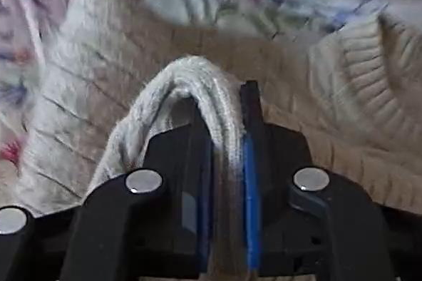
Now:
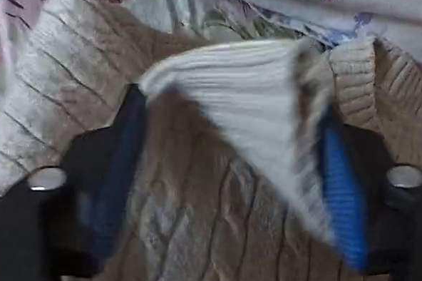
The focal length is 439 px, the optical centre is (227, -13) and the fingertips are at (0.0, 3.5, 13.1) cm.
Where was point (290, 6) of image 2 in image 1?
out of view
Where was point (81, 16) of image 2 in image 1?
[105, 3]
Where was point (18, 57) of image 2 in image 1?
[50, 50]
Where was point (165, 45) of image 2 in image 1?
[183, 34]
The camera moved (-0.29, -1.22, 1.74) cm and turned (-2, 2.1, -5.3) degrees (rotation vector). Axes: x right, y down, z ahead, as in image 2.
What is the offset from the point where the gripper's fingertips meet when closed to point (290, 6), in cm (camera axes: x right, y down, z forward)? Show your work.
Same point in image 1: out of view, so can't triangulate
Depth ≈ 20.8 cm
Right of the camera = (x - centre x) × depth / focal length = (290 - 227) × 20.8 / 439 = 3.0 cm
Down from the camera = (y - centre y) × depth / focal length = (6 - (-13)) × 20.8 / 439 = 0.9 cm
Offset = (right, down, depth) - fingertips = (3.0, 0.9, 20.8) - (0.0, 3.5, 13.1) = (3.0, -2.6, 7.7) cm
Would the fingertips close on that exact spot? no
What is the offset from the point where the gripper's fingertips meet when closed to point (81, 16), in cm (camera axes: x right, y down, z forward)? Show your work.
Same point in image 1: (105, 3)
Lens distortion: small
With the camera's turn undone = (105, 3) rotated by (2, -2.1, 5.3) degrees = (87, -24)
Disparity in y = -24 - 16 = -40 px
Pixels from centre = -24 - (-13) = -11 px
Depth = (focal length × move down - pixels from centre × move ahead) / disparity = (439 × (-1.22) - (-11) × 1.74) / (-40) = (-535.58 - (-19.14)) / (-40) = -516.44 / (-40) = 12.9 cm
Right of the camera ≈ -4.5 cm
Down from the camera ≈ 0.9 cm
Offset = (right, down, depth) - fingertips = (-4.5, 0.9, 12.9) - (0.0, 3.5, 13.1) = (-4.5, -2.6, -0.2) cm
Would the fingertips close on that exact spot? no
